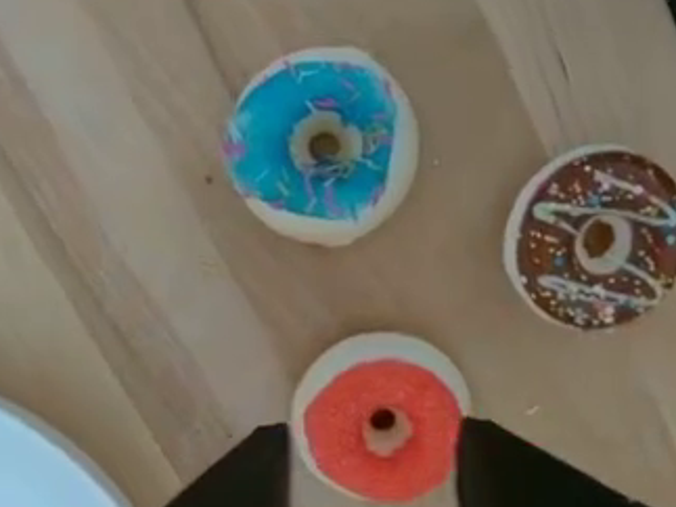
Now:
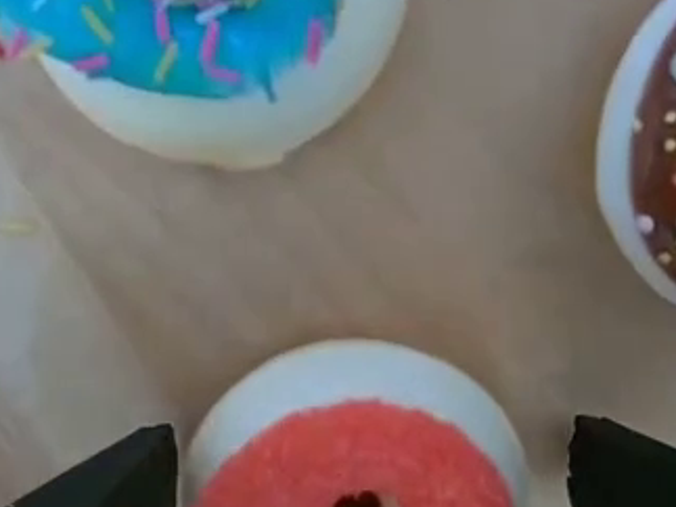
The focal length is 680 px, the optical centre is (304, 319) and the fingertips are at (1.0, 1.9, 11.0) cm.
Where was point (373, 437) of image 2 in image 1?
[393, 378]
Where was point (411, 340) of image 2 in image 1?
[412, 331]
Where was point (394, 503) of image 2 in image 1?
[402, 414]
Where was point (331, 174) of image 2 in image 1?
[375, 251]
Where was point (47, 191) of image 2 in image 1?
[228, 252]
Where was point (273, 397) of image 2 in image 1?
[344, 358]
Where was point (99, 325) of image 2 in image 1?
[248, 319]
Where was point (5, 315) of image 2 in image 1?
[197, 313]
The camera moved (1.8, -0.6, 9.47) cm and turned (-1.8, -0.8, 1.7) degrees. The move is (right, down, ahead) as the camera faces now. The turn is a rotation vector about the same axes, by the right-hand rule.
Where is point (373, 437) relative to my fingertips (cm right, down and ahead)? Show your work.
Same point in image 1: (393, 378)
Lens distortion: small
With the camera's turn undone = (393, 378) rotated by (1.8, 0.8, -1.7) degrees = (404, 354)
Shift in y = 354 − 437 = -83 px
Pixels from centre = 354 − 319 = 35 px
Depth = (focal length × move down − pixels from centre × move ahead) ÷ shift = (680 × (-0.6) − 35 × 9.47) ÷ (-83) = (-408 − 331.45) ÷ (-83) = -739.45 ÷ (-83) = 8.9 cm
Right of the camera = (x − centre x) × depth ÷ focal length = (373 − 304) × 8.9 ÷ 680 = 0.9 cm
Down from the camera = (y − centre y) × depth ÷ focal length = (437 − 319) × 8.9 ÷ 680 = 1.5 cm
From the fingertips = (right, down, depth) − fingertips = (0.9, 1.5, 8.9) − (1.0, 1.9, 11.0) = (-0.1, -0.4, -2.1) cm
If I closed now, would that point be between the fingertips? maybe
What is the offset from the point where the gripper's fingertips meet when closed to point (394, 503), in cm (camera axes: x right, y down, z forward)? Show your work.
Same point in image 1: (402, 414)
Lens distortion: small
With the camera's turn undone = (402, 414) rotated by (1.8, 0.8, -1.7) degrees = (414, 389)
Shift in y = 389 − 503 = -114 px
Pixels from centre = 389 − 319 = 70 px
Depth = (focal length × move down − pixels from centre × move ahead) ÷ shift = (680 × (-0.6) − 70 × 9.47) ÷ (-114) = (-408 − 662.9) ÷ (-114) = -1070.9 ÷ (-114) = 9.4 cm
Right of the camera = (x − centre x) × depth ÷ focal length = (394 − 304) × 9.4 ÷ 680 = 1.2 cm
Down from the camera = (y − centre y) × depth ÷ focal length = (503 − 319) × 9.4 ÷ 680 = 2.5 cm
From the fingertips = (right, down, depth) − fingertips = (1.2, 2.5, 9.4) − (1.0, 1.9, 11.0) = (0.2, 0.6, -1.6) cm
If I closed now, would that point be between the fingertips? yes
